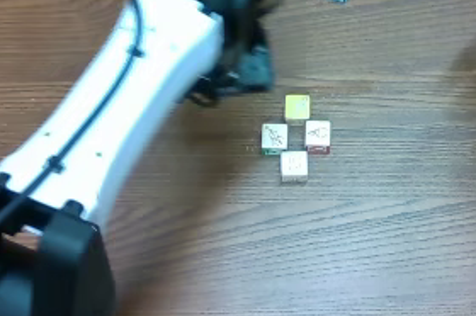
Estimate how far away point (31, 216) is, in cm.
46.0
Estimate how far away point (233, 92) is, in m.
0.734
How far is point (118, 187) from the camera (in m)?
0.490
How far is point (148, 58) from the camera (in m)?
0.504
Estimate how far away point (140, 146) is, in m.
0.508
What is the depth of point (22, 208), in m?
0.453
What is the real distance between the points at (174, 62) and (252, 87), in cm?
22.4
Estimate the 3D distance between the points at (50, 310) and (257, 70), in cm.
34.0
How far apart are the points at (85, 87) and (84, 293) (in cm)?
12.7
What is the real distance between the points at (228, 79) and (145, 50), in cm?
21.1
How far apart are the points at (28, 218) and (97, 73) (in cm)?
9.8
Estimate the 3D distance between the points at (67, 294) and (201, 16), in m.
0.201
